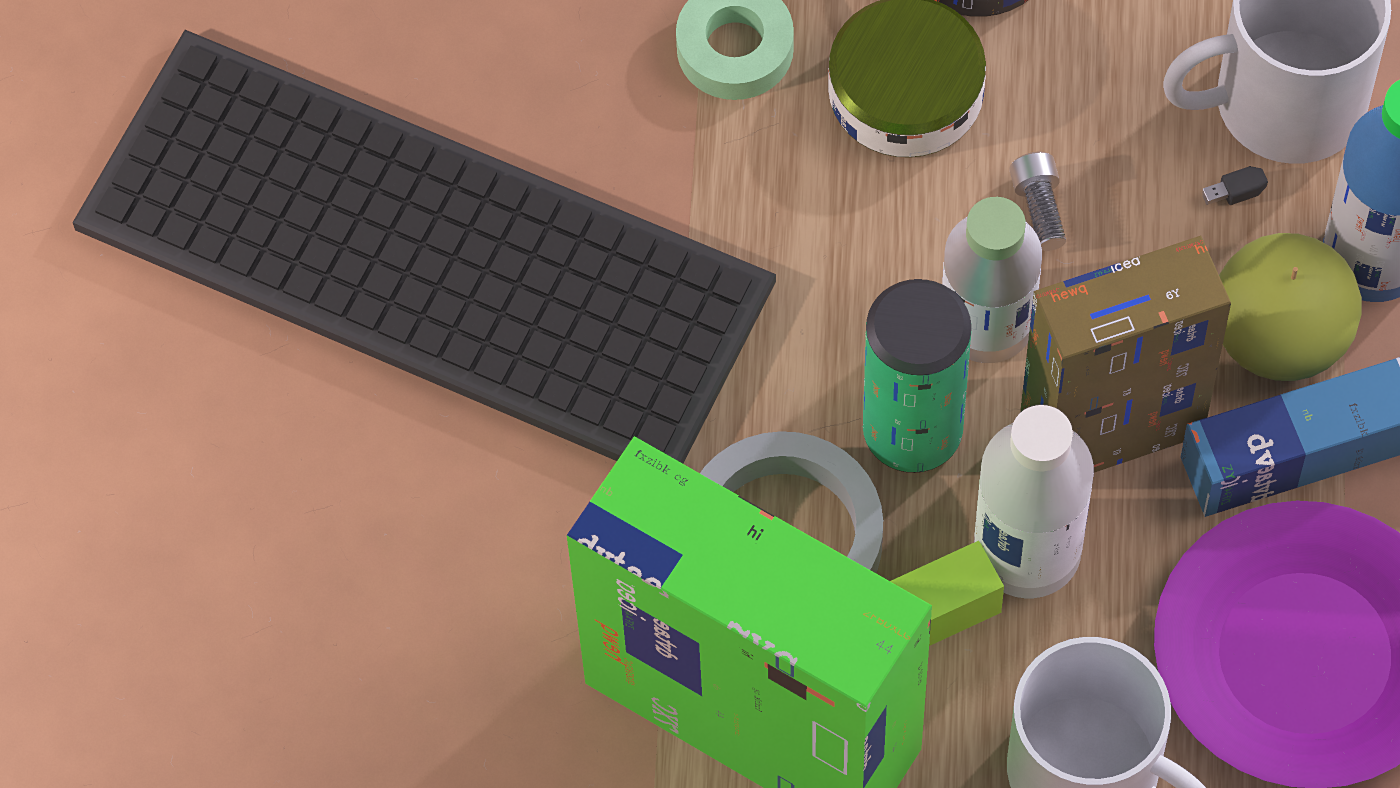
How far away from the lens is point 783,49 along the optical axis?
243.9cm

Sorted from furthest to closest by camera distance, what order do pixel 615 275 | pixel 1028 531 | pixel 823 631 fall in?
pixel 615 275 > pixel 1028 531 > pixel 823 631

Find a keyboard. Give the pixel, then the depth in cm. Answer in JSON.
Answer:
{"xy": [425, 253], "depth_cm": 239.6}

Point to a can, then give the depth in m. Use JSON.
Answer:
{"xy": [906, 77], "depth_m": 2.413}

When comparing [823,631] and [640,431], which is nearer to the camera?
[823,631]

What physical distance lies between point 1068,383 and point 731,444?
217 mm

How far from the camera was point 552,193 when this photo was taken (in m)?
2.412

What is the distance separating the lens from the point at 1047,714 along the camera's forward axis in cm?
229.6

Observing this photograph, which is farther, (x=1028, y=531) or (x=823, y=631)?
(x=1028, y=531)

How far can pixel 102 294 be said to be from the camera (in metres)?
2.409

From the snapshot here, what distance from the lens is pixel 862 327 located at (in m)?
2.391

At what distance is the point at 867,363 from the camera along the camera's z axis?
2.271 m

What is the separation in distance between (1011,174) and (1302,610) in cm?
28.8

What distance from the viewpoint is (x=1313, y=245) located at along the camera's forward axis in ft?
7.656

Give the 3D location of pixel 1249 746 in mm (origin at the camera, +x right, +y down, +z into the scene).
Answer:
(280, 179, 2277)

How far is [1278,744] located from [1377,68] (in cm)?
37.0

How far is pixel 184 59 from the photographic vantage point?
2.447 metres

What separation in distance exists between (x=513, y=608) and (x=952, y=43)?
0.392m

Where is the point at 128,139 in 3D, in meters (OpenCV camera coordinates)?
(-0.311, -0.138, 2.431)
